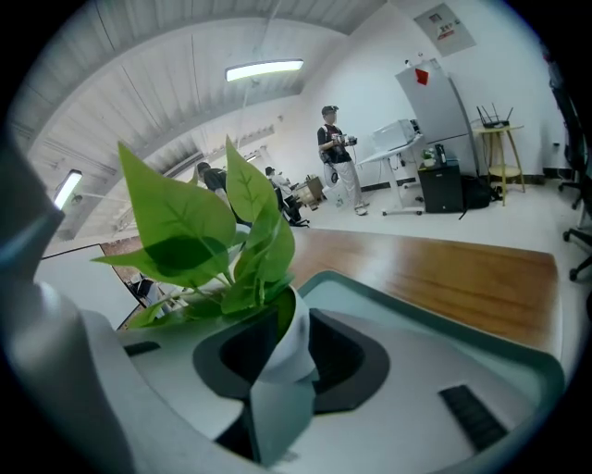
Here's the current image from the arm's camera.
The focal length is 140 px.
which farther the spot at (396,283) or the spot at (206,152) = the spot at (206,152)
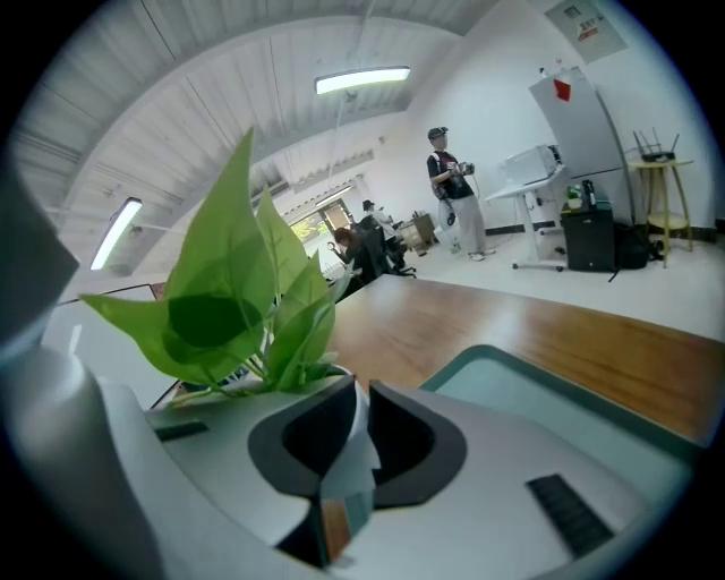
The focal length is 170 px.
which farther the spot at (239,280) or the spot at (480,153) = the spot at (480,153)
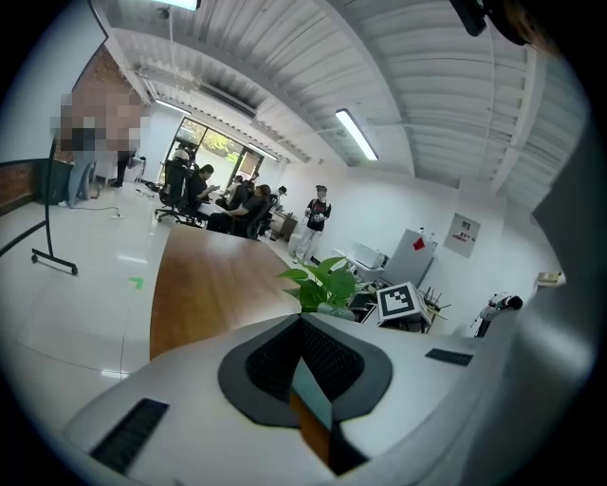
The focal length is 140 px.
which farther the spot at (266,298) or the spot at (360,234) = the spot at (360,234)
